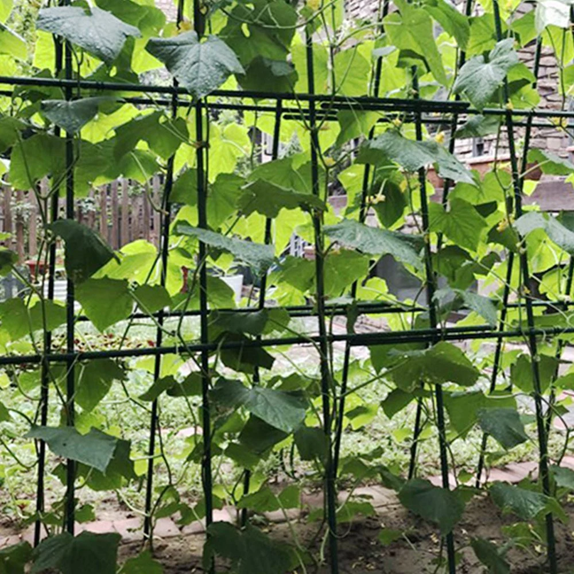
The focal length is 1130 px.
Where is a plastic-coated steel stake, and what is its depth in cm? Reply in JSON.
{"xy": [47, 336], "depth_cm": 253.2}
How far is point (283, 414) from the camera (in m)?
2.29
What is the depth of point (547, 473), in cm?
276.8
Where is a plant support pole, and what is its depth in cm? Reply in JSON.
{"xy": [264, 286], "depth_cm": 267.9}
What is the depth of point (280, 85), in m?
2.54
